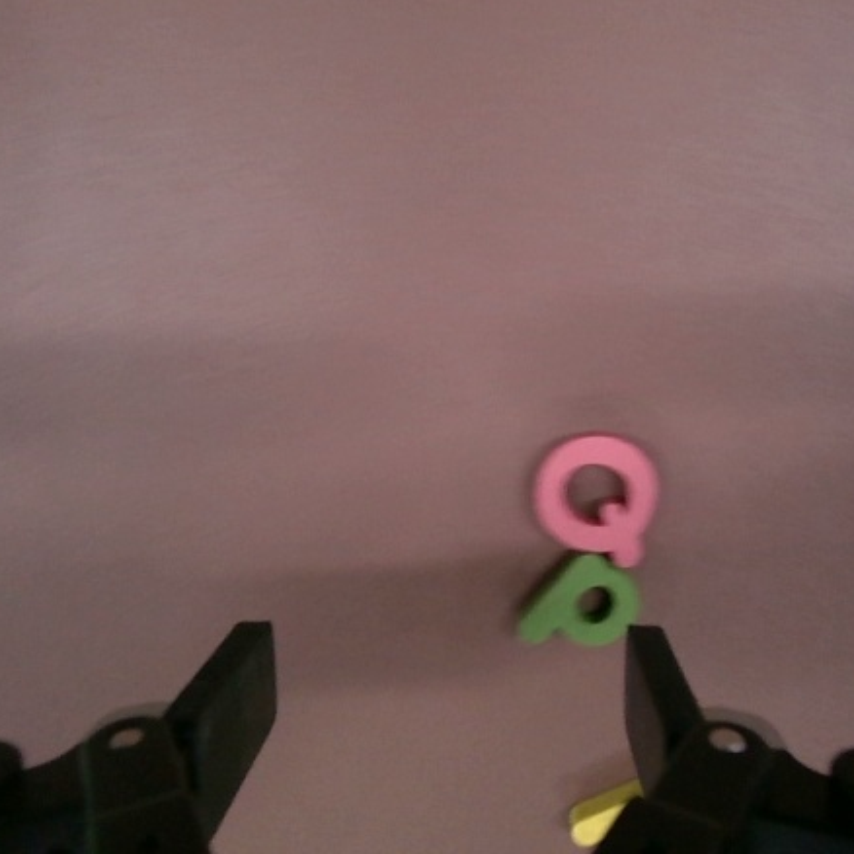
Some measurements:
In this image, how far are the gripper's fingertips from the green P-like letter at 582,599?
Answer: approx. 63 millimeters
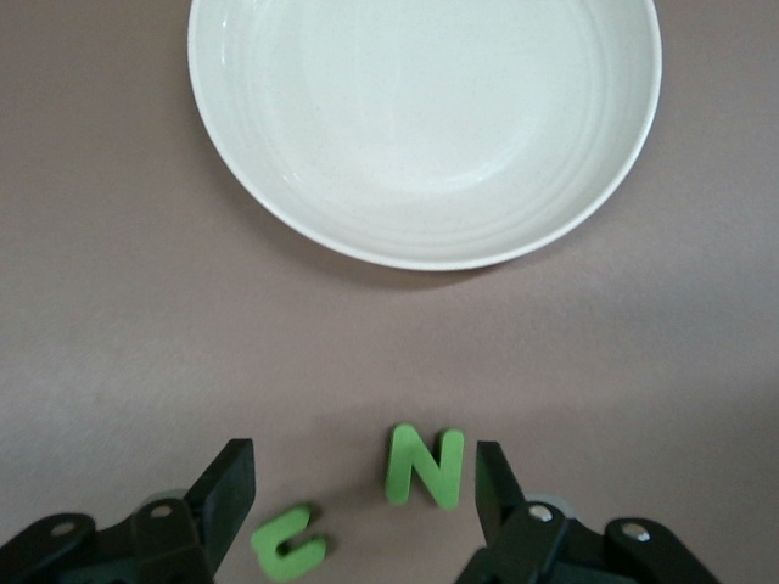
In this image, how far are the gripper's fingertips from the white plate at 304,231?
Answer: approx. 92 millimeters
